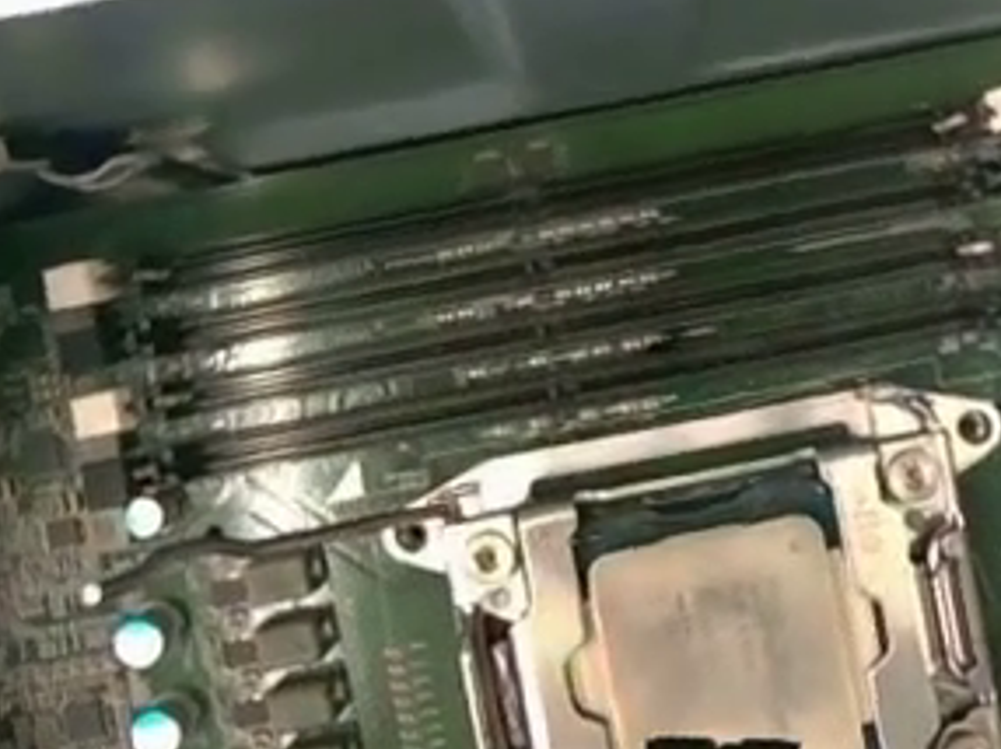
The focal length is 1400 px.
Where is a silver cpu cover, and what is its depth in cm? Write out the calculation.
Location: (726, 575)
Edges: (469, 703), (975, 608)
Size in the image = sqrt((975 - 469)**2 + (703 - 608)**2) = 515 px
Physical size ~ 8.2 cm
Distance from the camera = focal length * physical size / size in the image = 1400 * 8.2 / 515 = 22.3 cm
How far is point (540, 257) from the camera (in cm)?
22.7
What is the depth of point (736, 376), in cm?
22.7
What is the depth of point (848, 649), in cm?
22.1
